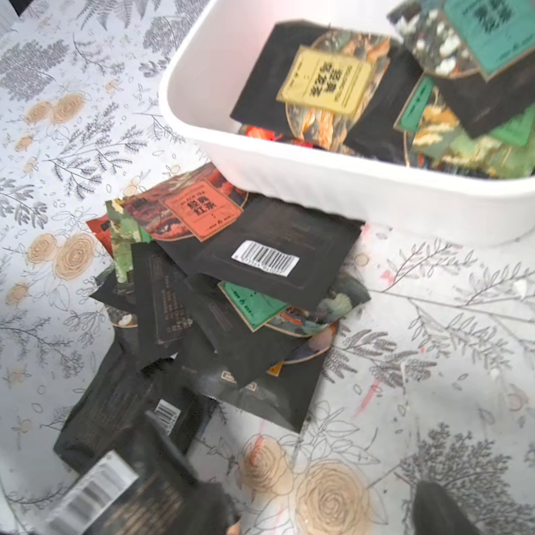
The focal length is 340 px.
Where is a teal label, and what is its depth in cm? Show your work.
Location: (410, 118)
Opposite edges: (404, 131), (430, 78)
Apparent span = √((430 - 404)² + (131 - 78)²) = 59 px
True span ≈ 3.3 cm
Depth = focal length × true span / apparent span = 340 × 3.3 / 59 = 19.0 cm
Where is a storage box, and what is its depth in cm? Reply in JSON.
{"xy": [474, 211], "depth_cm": 15.4}
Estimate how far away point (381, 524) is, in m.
0.162
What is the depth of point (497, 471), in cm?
15.8
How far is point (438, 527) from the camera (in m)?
0.078
